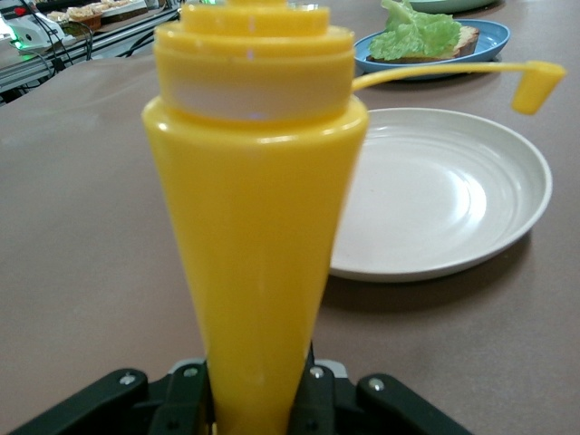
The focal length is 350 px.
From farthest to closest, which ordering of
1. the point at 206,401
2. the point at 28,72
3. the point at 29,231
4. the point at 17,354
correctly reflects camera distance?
the point at 28,72 > the point at 29,231 > the point at 17,354 > the point at 206,401

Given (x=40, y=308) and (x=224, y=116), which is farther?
(x=40, y=308)

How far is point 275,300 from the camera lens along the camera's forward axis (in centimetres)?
7.2

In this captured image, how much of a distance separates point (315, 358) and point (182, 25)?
158mm

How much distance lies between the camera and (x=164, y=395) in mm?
107

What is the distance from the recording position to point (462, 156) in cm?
27.1

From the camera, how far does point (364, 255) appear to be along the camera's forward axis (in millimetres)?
213

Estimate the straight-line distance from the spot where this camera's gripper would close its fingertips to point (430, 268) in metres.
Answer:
0.085

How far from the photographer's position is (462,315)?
17.9cm

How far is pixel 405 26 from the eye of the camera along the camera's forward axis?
44.4 centimetres

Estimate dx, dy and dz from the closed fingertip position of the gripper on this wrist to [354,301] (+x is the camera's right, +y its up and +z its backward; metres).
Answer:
(0.046, 0.013, -0.033)

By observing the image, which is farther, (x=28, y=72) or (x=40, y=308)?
(x=28, y=72)

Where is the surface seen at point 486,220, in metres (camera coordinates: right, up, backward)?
(0.119, -0.001, -0.214)

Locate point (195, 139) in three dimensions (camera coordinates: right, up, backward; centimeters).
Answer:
(-1.6, 1.3, -5.6)

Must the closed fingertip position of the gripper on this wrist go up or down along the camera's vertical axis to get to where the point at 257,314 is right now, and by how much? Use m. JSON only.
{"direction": "up", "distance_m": 0.040}

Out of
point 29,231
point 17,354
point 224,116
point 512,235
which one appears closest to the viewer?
point 224,116

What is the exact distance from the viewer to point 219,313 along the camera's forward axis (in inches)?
2.91

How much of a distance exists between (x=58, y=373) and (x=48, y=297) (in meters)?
0.072

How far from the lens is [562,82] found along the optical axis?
35.7cm

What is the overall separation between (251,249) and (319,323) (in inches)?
5.48

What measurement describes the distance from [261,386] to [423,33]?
47.2 cm

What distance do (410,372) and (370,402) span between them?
6.7cm

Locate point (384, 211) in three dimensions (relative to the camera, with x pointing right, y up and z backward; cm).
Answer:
(6.4, 0.5, -24.4)

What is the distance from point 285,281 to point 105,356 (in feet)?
0.588

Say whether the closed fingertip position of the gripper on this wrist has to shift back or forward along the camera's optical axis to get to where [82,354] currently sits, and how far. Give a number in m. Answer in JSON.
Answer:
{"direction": "forward", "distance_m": 0.038}

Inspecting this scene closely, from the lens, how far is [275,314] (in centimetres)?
7.4
